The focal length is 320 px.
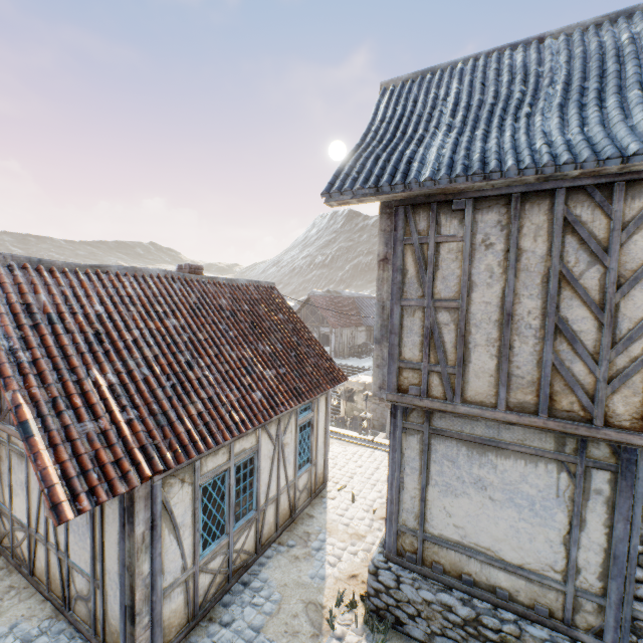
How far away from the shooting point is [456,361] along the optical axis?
14.5ft

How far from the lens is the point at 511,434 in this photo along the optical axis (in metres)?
4.65

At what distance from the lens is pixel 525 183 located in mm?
3795

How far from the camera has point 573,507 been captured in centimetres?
433

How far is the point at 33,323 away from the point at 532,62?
8.72 meters

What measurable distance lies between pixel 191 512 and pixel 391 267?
502 cm

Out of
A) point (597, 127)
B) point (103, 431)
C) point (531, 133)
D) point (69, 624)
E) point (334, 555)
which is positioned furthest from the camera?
point (334, 555)

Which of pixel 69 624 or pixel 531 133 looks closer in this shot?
pixel 531 133

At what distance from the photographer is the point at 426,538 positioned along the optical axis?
17.3ft

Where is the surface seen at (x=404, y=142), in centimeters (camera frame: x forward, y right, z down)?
(487, 125, -271)

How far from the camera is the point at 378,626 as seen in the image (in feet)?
17.5

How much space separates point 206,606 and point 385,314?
5.87 meters

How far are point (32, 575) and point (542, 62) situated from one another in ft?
41.3

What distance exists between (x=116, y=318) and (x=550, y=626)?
8259mm

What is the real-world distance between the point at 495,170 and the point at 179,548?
6.85m

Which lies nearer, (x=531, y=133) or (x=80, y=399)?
(x=531, y=133)

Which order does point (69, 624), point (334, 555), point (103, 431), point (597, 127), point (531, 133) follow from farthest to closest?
1. point (334, 555)
2. point (69, 624)
3. point (103, 431)
4. point (531, 133)
5. point (597, 127)

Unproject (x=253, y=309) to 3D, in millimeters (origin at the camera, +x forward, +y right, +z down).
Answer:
(9352, -1973, -336)

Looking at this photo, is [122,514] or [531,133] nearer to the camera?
[531,133]

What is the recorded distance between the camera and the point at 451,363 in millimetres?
4441

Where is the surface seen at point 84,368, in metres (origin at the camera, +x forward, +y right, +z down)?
(4.88, -3.59, 0.71)

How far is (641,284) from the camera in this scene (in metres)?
3.49

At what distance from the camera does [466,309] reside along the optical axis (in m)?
4.31
